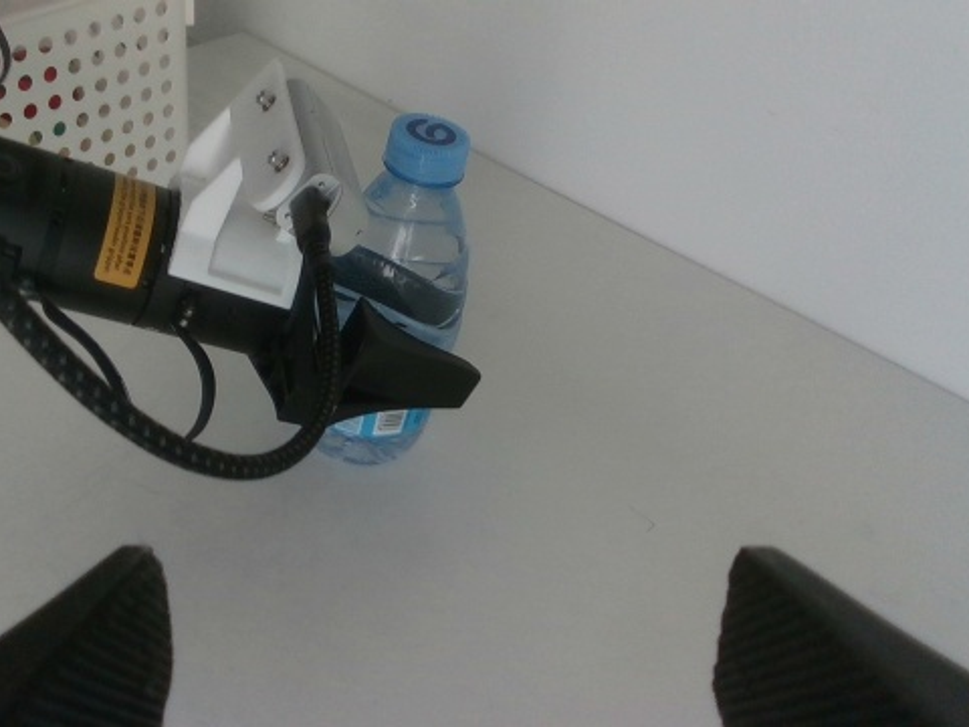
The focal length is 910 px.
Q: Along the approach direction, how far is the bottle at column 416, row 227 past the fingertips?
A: It's 24.8 cm.
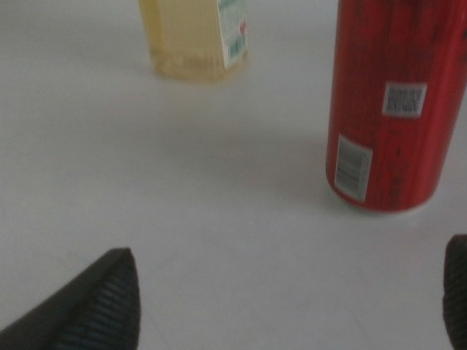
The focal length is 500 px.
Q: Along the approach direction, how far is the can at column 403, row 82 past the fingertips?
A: It's 8.7 cm.
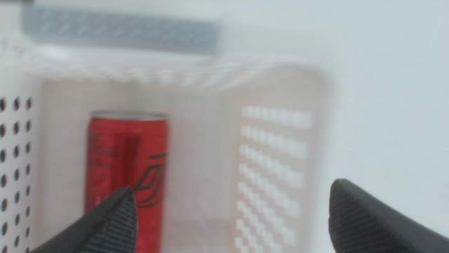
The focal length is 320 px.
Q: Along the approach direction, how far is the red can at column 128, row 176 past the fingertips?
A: It's 8.7 cm.
